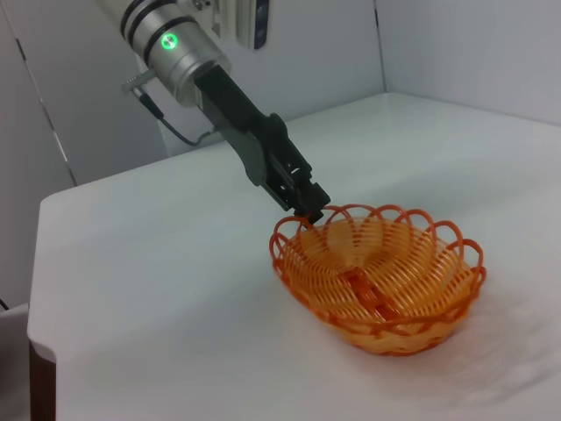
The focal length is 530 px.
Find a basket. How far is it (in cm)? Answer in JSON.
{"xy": [412, 325], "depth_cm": 30.2}
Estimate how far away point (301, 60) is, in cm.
88.3
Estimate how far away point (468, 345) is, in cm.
32.3
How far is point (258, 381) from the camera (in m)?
0.333
